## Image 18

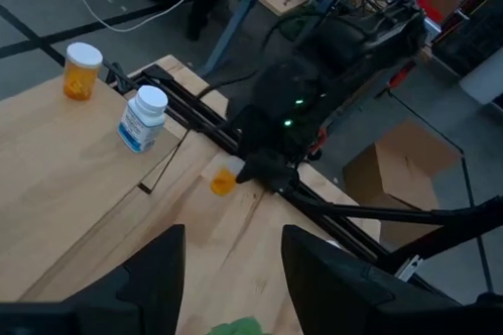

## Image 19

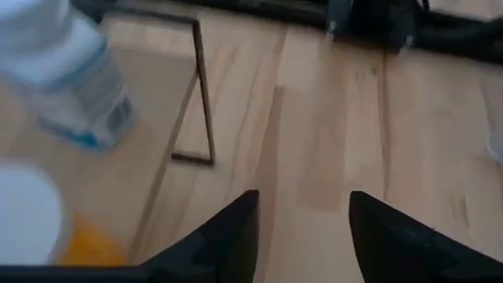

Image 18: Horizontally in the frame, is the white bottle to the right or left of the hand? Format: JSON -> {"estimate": "left"}
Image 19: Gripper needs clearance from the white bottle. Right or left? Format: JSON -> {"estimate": "right"}
